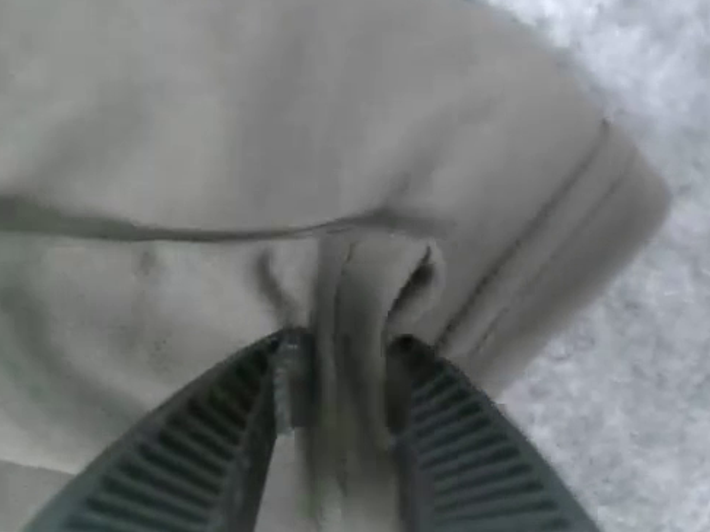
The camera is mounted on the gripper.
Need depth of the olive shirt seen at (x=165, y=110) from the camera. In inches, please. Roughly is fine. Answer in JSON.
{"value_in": 5}
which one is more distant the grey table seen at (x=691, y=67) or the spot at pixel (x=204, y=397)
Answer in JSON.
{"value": "grey table seen at (x=691, y=67)"}
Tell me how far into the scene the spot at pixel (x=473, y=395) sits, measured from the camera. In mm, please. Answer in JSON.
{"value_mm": 110}
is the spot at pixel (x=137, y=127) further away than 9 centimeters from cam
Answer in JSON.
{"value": true}
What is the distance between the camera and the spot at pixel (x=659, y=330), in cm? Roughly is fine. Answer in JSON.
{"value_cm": 15}
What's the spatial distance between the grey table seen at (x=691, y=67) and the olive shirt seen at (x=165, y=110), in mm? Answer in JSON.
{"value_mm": 105}
